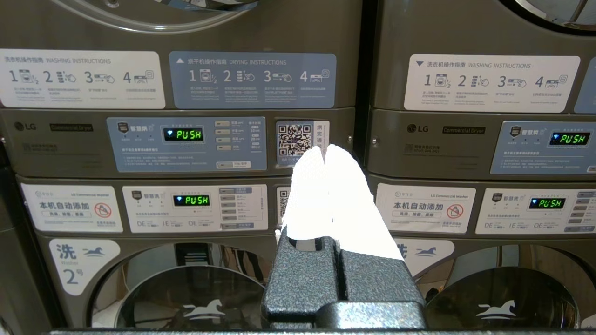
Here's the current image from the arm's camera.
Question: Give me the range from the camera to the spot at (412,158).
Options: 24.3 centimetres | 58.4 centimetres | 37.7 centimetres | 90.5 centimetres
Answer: 58.4 centimetres

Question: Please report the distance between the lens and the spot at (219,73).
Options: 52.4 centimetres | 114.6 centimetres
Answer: 52.4 centimetres

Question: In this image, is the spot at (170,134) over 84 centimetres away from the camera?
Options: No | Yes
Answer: No

